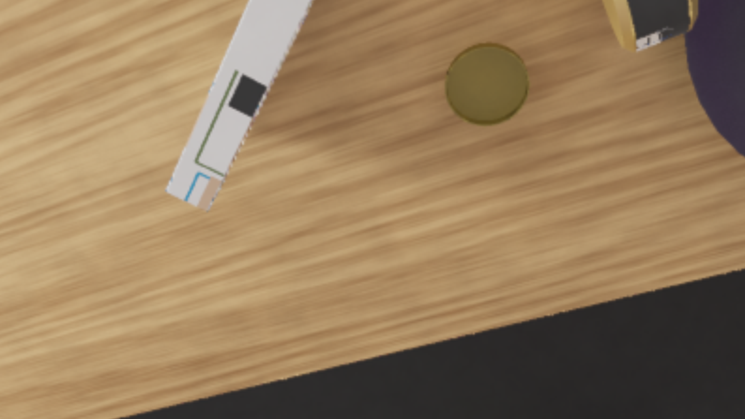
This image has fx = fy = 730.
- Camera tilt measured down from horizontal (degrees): 57
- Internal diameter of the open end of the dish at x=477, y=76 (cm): 5
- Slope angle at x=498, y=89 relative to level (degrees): 0
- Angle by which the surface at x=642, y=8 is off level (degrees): 14
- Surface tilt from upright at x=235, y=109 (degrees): 90
